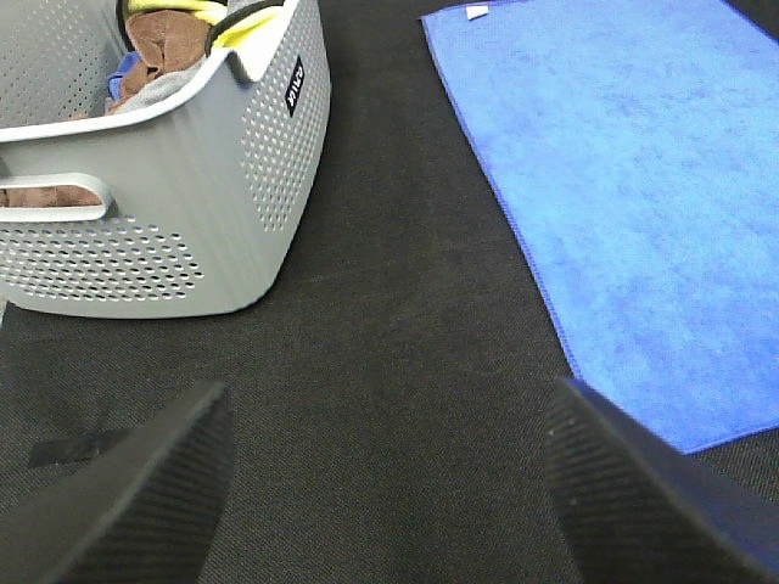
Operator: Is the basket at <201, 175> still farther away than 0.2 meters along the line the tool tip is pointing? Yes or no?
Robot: Yes
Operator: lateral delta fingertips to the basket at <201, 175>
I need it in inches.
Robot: From here, 4.3 inches to the left.
